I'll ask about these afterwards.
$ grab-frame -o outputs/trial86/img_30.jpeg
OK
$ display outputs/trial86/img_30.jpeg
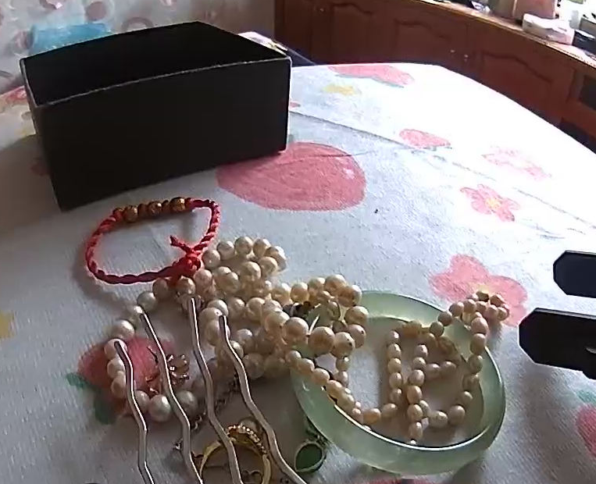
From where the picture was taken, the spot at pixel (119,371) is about 14 centimetres away.
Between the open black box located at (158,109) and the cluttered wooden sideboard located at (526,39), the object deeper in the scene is the cluttered wooden sideboard.
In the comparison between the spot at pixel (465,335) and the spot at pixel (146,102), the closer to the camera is the spot at pixel (465,335).
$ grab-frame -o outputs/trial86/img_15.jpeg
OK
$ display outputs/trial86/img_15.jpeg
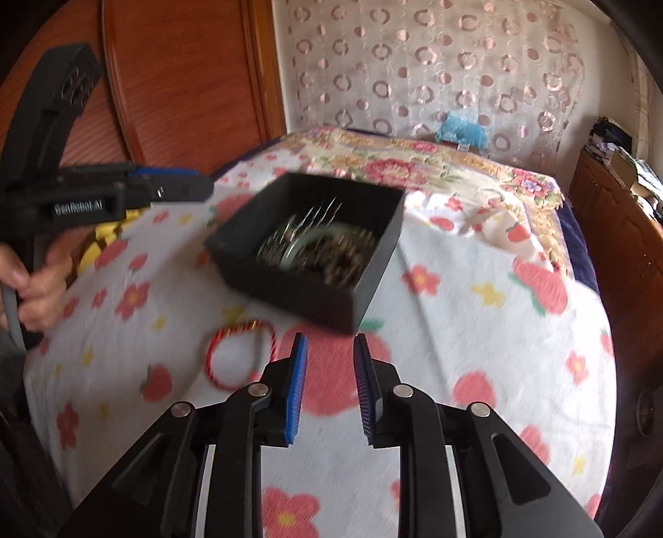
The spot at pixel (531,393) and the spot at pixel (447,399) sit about 7 centimetres from each other.
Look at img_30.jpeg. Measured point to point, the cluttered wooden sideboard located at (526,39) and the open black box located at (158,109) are 134 centimetres apart.
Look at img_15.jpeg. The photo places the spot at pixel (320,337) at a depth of 18 centimetres.
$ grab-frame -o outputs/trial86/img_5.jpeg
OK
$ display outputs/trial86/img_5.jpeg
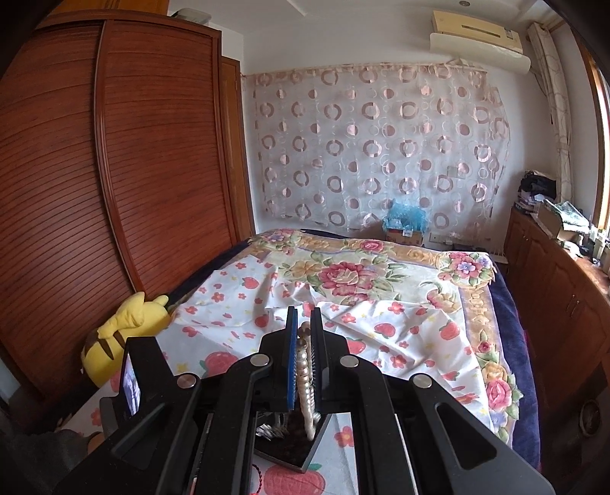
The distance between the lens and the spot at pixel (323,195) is 207 centimetres.
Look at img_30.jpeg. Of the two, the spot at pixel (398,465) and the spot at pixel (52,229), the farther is the spot at pixel (52,229).
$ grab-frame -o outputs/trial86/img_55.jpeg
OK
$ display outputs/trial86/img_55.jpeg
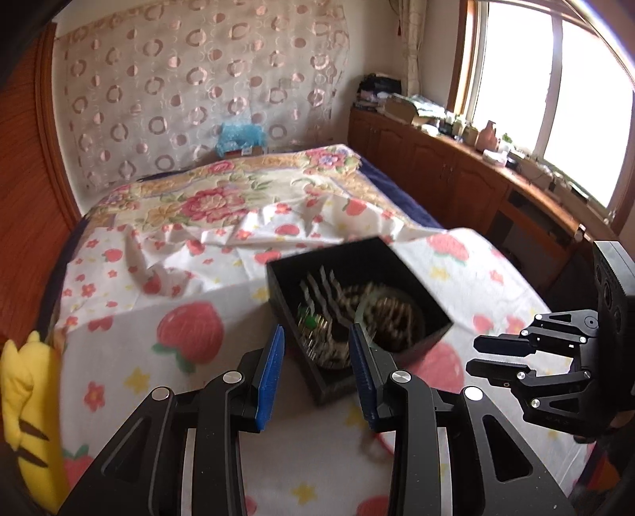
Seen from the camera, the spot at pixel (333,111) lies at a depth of 179 centimetres.
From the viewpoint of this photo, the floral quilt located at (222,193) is 96 centimetres away.
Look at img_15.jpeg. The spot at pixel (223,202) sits 33 centimetres from the camera.
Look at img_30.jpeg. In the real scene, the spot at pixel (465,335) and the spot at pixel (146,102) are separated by 17 centimetres, point to point.
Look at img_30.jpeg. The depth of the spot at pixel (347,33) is 185 centimetres.
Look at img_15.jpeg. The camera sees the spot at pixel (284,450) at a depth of 13 centimetres.
